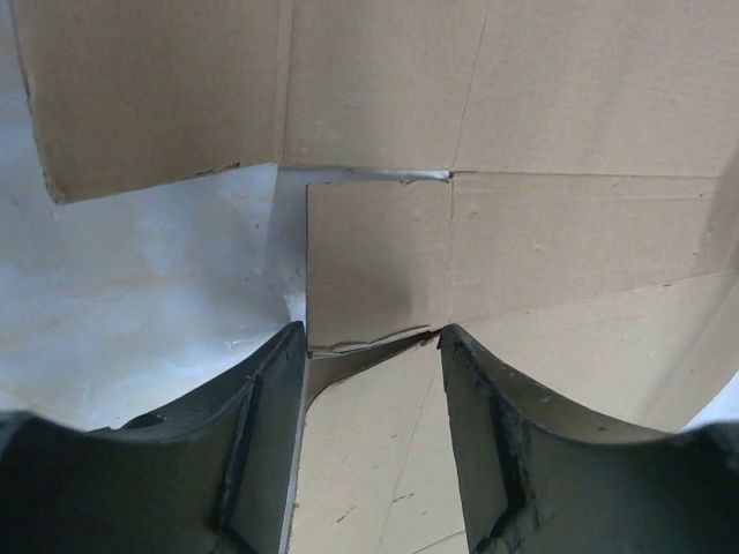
**Estimate the distance that separates the surface at (479, 72) and the surface at (528, 459).**
0.121 m.

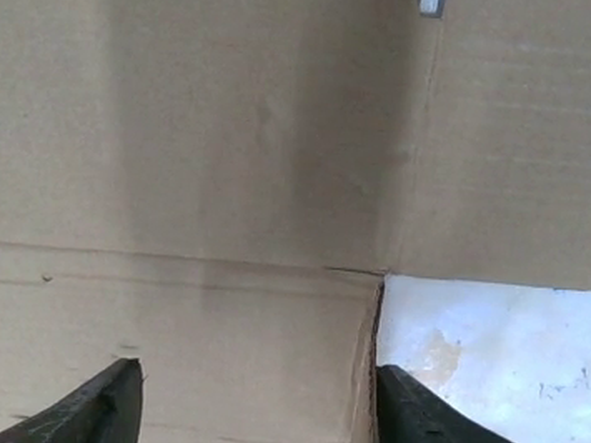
**Estimate the distance that separates the surface at (238, 2) and the surface at (253, 293).**
0.069 m.

